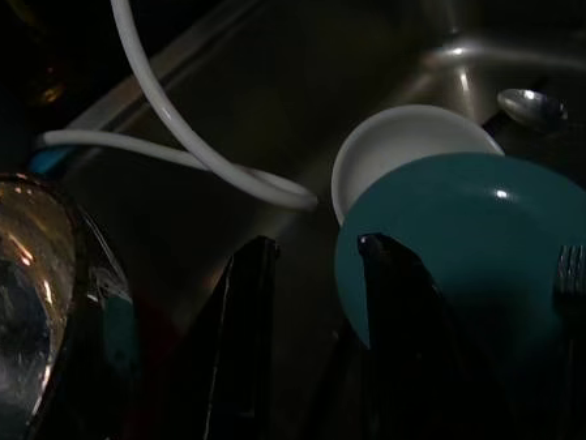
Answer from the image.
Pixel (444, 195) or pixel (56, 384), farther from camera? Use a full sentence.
Between pixel (56, 384) and pixel (444, 195), the one that lies farther from the camera is pixel (444, 195).

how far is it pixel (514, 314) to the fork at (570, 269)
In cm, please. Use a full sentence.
The vector from pixel (514, 314) to the fork at (570, 269) has a length of 5.0 cm.

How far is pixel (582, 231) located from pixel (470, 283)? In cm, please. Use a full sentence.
distance from pixel (582, 231) to pixel (470, 283) is roughly 8.8 cm

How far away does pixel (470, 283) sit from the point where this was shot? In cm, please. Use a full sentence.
Pixel (470, 283) appears at a camera distance of 39.1 cm.

